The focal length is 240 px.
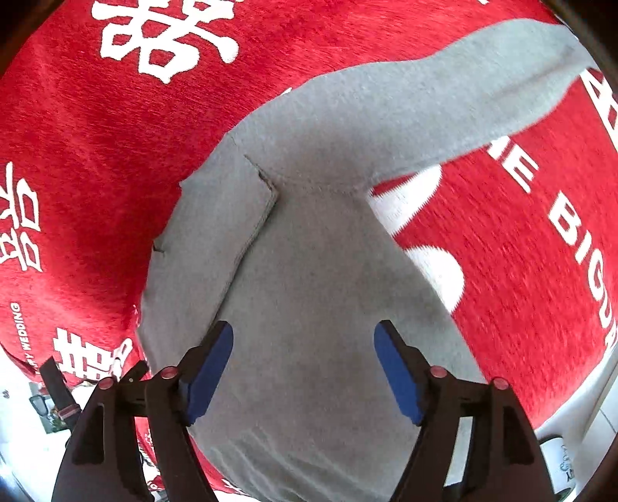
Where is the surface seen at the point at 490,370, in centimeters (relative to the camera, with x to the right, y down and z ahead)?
(12.4, 7.1, 10.9)

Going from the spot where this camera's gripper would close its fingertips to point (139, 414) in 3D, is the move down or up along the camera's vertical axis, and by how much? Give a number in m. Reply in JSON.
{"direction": "down", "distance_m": 0.022}

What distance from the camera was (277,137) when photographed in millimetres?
209

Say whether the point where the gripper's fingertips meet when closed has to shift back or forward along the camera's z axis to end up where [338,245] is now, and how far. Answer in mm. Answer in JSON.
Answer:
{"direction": "forward", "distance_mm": 44}

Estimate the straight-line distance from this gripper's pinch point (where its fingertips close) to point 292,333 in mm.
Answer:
64

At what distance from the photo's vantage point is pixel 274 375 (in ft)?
0.644

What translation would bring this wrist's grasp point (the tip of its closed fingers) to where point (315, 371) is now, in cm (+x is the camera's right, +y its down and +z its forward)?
(0.8, 5.0, 4.6)

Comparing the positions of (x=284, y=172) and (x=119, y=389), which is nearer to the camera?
(x=119, y=389)

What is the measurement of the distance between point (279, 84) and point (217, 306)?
26.5 centimetres

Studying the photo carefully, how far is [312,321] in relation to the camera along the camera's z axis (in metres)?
0.182

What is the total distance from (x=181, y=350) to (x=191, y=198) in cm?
21.0

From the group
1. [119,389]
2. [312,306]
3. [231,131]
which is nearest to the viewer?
[119,389]

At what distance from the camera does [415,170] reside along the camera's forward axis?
5.80 inches

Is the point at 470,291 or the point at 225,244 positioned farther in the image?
the point at 225,244

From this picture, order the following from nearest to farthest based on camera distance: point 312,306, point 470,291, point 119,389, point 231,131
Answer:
point 119,389, point 470,291, point 312,306, point 231,131

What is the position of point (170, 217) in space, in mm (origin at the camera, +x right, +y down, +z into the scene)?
(-207, -69, 324)

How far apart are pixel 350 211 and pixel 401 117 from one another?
9.1 cm

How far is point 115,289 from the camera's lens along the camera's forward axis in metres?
0.367

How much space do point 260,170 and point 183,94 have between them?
0.476 ft

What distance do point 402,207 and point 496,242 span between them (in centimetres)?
7.1

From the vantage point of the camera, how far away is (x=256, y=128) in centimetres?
22.6

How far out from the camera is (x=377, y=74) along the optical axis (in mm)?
162

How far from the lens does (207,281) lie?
250mm

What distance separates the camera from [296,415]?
7.22 inches

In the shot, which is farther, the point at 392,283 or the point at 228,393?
the point at 228,393

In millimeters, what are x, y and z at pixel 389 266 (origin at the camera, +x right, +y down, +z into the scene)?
(57, 3, 151)

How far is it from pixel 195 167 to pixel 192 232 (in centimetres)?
9.2
